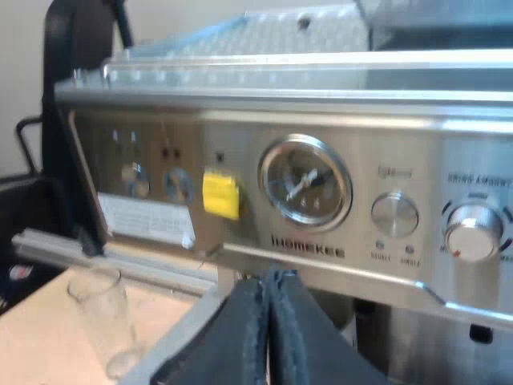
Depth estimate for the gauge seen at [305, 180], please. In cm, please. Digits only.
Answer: 23.2
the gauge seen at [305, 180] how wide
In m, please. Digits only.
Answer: 0.048
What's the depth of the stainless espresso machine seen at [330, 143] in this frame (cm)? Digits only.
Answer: 21.6
